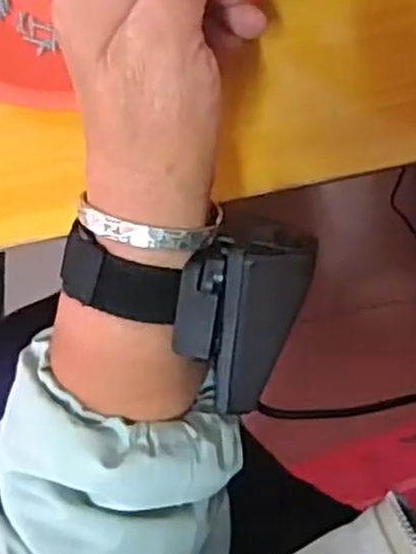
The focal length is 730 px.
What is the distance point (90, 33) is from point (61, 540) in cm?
18.4

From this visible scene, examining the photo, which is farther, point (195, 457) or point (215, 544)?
point (215, 544)

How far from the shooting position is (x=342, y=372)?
2.712ft

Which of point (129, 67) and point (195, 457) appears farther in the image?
point (195, 457)

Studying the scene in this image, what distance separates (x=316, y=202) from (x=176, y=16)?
0.60m

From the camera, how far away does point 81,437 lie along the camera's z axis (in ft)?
0.89

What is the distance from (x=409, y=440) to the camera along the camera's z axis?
54.8 centimetres

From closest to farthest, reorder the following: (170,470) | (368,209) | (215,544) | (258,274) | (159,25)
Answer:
(159,25) < (258,274) < (170,470) < (215,544) < (368,209)

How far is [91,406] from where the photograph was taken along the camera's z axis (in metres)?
0.28

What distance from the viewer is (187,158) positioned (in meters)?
0.24

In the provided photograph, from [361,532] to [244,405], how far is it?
2.29 inches

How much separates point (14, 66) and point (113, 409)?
0.17m

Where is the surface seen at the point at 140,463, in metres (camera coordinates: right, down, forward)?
(-0.024, 0.065, 0.267)

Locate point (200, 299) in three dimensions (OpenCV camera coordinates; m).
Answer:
(-0.002, 0.007, 0.256)

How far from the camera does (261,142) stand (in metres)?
0.34

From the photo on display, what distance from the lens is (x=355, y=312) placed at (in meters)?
0.82

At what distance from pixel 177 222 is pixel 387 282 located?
59.1 cm

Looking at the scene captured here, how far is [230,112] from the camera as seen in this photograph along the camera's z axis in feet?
1.09

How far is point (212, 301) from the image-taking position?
0.26 meters

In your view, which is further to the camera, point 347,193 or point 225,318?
point 347,193

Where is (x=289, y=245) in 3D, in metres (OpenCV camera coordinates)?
(0.028, -0.011, 0.251)

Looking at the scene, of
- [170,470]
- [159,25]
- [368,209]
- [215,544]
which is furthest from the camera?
[368,209]

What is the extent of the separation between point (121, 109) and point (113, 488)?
0.13 meters
